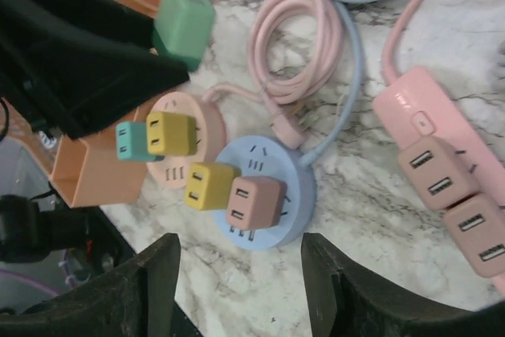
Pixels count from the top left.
Query: By how much should the gripper move forward to bring its tips level with the teal plug at [173, 42], in millimeters?
Result: 135
Query: How far should you strafe to line up with the round blue socket at [254, 153], in millimeters?
Result: right: 5
Query: The round blue socket at [254, 153]: still ahead of the fingertips after they advance 78 millimetres in the direction they face? (yes/no)
Result: yes
Query: Tell me the sideways offset of the teal plug at [173, 42] relative to the end effector. I need it in millimeters.
Result: left: 45
